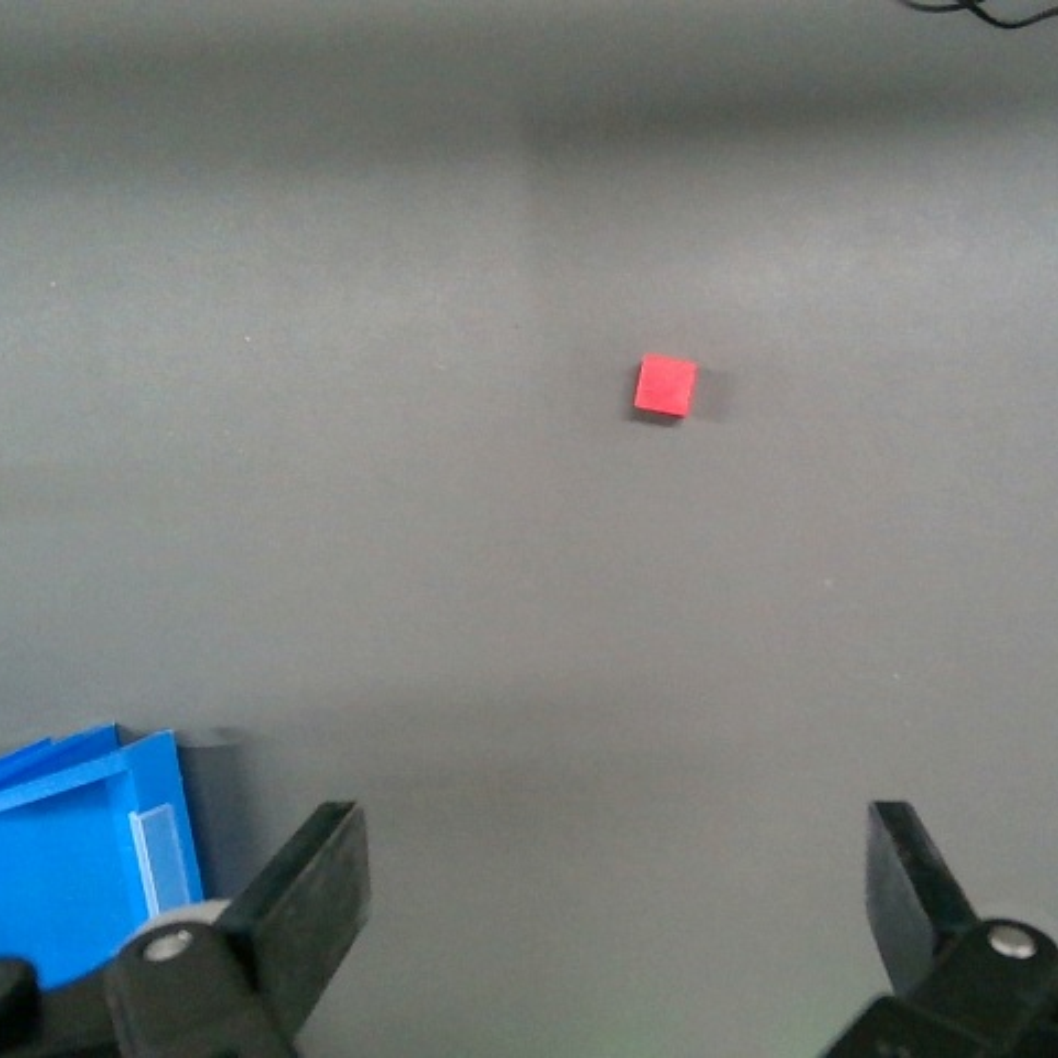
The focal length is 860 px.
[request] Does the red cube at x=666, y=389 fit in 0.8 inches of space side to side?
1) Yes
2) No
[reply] 2
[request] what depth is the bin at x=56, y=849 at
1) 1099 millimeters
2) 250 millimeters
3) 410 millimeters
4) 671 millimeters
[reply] 4
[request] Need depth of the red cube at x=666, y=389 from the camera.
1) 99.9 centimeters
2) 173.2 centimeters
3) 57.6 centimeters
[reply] 3
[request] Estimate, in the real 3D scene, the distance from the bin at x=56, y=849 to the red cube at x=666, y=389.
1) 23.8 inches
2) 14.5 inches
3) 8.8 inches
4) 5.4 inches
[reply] 1
